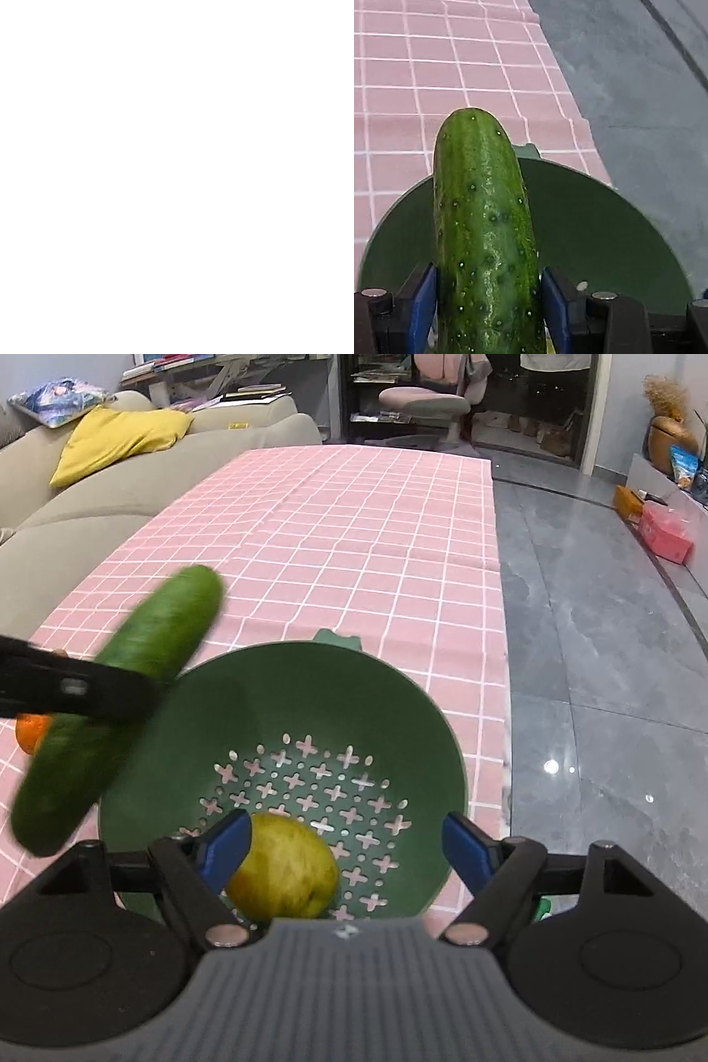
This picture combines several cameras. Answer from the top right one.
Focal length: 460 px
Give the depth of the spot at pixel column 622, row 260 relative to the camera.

11.8 inches.

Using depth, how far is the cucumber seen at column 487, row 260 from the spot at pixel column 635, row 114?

42.5 inches or so.

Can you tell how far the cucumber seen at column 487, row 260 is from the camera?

About 5.4 inches.

